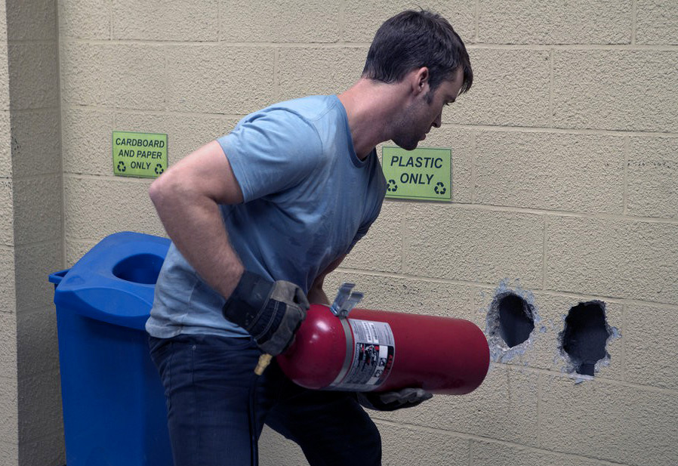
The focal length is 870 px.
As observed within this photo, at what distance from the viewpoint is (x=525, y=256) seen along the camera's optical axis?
2.84m

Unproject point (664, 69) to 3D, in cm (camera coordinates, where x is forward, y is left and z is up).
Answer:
(260, -97, 49)

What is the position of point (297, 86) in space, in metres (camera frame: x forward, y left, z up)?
(3.06, 0.14, 0.51)

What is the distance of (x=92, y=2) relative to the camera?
3.34 metres

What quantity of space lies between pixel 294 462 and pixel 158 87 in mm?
1496

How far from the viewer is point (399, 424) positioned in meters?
3.11

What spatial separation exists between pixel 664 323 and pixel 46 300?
2293 mm

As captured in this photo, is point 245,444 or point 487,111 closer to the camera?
point 245,444

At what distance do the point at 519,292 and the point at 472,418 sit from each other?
0.47 m

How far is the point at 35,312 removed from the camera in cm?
342

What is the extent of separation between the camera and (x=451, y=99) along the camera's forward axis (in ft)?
7.18

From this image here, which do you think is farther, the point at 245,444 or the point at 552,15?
the point at 552,15

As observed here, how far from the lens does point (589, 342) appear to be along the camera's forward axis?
283 centimetres

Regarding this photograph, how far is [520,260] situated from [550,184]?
0.26 meters

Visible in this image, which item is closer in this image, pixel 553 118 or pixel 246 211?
pixel 246 211

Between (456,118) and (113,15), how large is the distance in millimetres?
1393

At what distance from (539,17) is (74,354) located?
6.14 feet

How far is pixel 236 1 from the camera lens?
311 cm

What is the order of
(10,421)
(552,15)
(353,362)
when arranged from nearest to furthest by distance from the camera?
(353,362), (552,15), (10,421)

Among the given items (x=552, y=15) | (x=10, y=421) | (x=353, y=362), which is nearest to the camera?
(x=353, y=362)

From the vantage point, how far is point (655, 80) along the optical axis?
8.57 feet

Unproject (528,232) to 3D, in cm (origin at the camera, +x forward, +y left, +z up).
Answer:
(282, -61, 0)

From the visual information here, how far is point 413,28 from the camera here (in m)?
2.10
